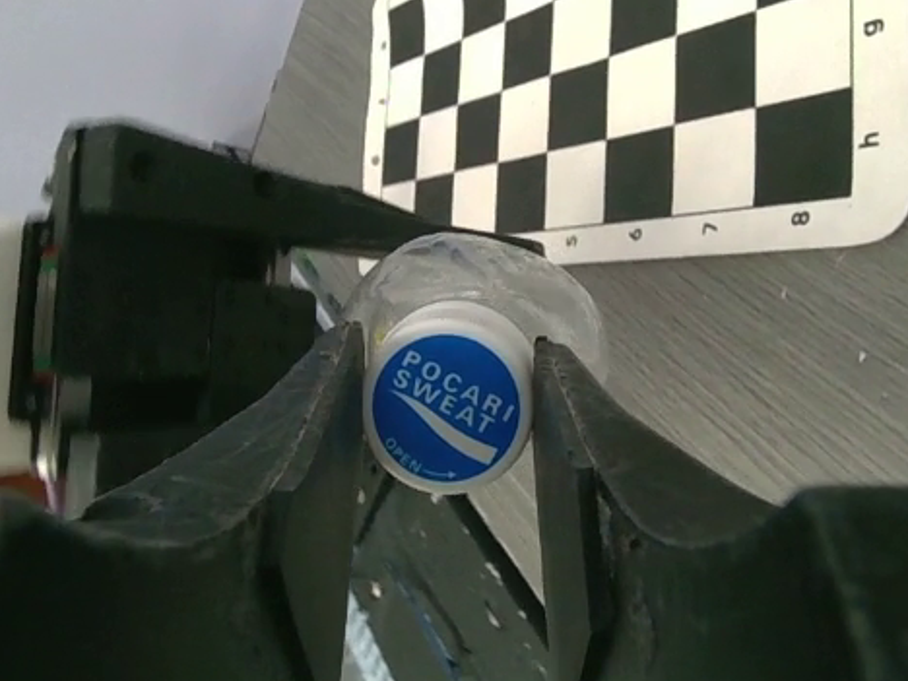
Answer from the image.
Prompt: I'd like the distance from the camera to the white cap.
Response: ~119 mm.

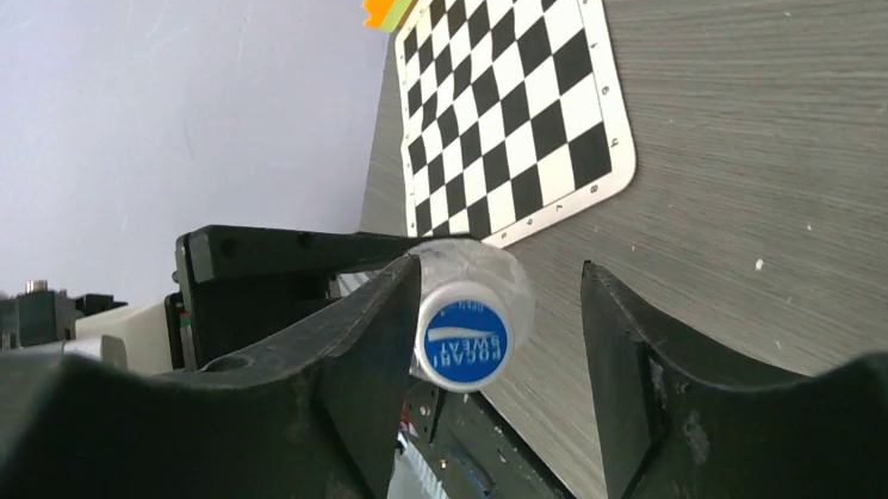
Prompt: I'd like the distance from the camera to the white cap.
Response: ~152 mm.

